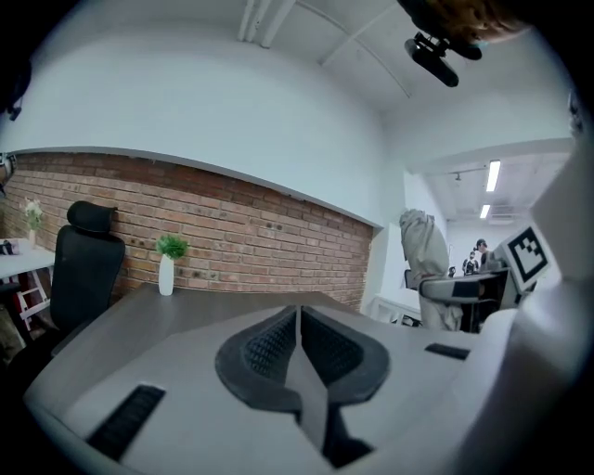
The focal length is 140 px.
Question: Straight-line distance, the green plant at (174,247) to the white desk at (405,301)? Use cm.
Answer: 166.8

